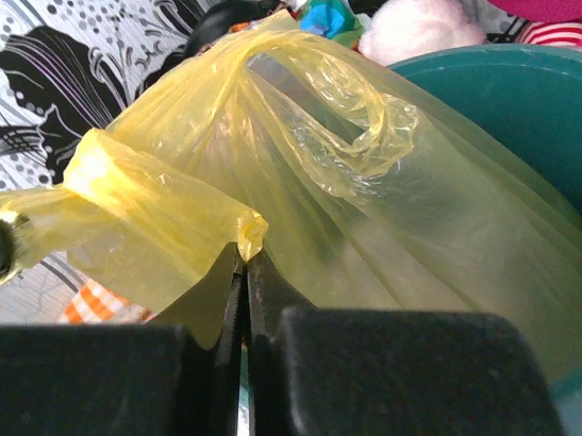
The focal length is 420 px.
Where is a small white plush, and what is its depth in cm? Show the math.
Location: (422, 21)
Edges: (363, 35), (464, 12)
Span in the image = √((464 − 363)² + (35 − 12)²) = 104 px
True span ≈ 12.3 cm
Distance = focal length × true span ÷ span in the image = 420 × 12.3 ÷ 104 = 49.7 cm
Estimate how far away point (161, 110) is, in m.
0.146
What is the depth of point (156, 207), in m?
0.130
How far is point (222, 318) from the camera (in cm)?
8.0
